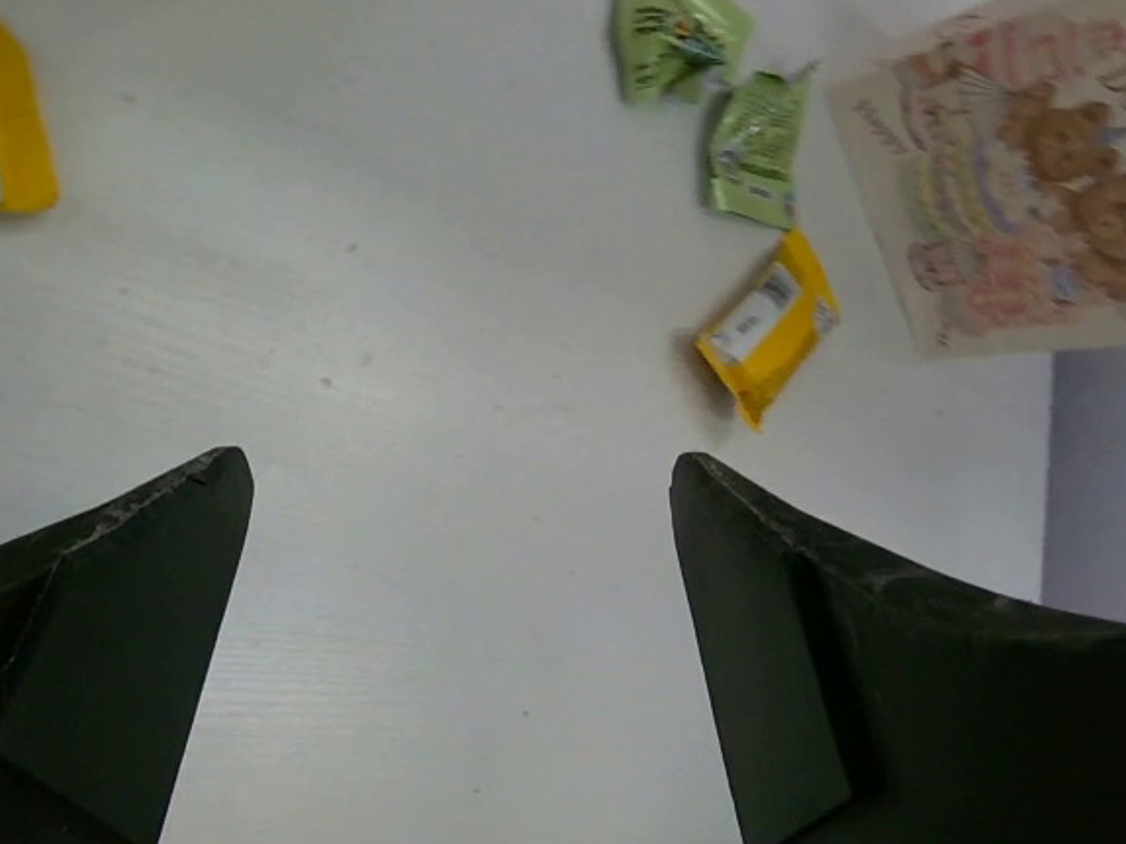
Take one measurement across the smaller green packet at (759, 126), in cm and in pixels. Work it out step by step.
True span: about 8.4 cm
Endpoints: (747, 216), (767, 72)
Apparent span = sqrt((767 - 747)^2 + (216 - 72)^2) = 145 px
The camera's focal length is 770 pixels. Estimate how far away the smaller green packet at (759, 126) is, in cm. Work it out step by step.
Depth = focal length * true span / apparent span = 770 * 8.4 / 145 = 44.6 cm
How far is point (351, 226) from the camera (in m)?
0.311
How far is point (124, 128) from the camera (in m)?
0.266
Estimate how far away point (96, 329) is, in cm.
25.8
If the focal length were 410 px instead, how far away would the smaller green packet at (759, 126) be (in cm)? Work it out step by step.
Depth = focal length * true span / apparent span = 410 * 8.4 / 145 = 23.8 cm
